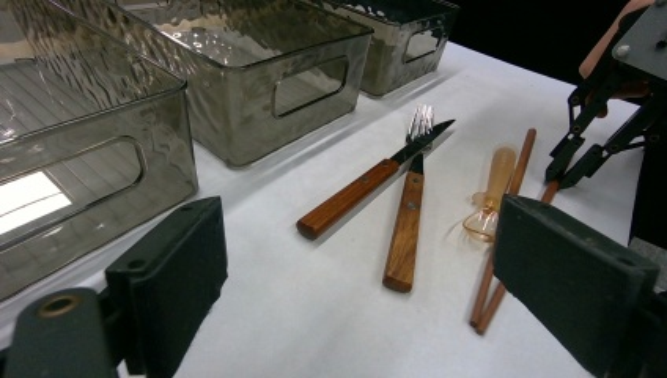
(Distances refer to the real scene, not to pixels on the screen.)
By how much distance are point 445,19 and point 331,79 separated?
0.169m

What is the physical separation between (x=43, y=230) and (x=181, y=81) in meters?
0.095

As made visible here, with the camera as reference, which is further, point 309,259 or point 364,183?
point 364,183

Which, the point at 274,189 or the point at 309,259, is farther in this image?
the point at 274,189

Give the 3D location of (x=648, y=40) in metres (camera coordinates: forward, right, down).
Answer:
(0.223, 0.207, -0.098)

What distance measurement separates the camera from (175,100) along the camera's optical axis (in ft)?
0.570

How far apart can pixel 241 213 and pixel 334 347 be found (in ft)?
0.331

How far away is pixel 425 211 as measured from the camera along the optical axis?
9.57 inches

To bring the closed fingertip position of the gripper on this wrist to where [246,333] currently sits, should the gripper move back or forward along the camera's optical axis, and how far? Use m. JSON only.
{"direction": "forward", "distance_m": 0.048}

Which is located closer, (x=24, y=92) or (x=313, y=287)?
(x=313, y=287)

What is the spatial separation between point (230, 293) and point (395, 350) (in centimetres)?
8.7

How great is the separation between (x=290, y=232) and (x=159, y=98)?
10.3cm

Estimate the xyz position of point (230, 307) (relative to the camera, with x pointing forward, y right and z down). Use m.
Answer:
(0.170, -0.051, 0.059)

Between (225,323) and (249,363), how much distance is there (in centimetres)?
2.3

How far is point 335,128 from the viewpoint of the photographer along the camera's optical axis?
308 mm

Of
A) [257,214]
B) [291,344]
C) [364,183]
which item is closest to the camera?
[291,344]

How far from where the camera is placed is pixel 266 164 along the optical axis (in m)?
0.257

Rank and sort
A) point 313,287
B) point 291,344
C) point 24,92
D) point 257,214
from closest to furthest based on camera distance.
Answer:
point 291,344 → point 313,287 → point 257,214 → point 24,92

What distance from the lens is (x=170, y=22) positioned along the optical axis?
16.19 inches

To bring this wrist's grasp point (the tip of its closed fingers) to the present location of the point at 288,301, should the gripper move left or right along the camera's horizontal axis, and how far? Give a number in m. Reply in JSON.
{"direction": "left", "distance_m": 0.033}

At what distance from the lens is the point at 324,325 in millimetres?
170

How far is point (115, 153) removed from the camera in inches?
8.41

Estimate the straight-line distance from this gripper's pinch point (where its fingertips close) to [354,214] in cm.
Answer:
11.8

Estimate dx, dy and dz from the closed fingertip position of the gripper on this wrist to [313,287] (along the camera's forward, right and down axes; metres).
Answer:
(0.072, -0.020, 0.046)

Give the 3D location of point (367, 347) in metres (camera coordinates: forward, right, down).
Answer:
(0.164, 0.016, 0.076)

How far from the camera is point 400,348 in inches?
6.54

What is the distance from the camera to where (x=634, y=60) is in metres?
0.229
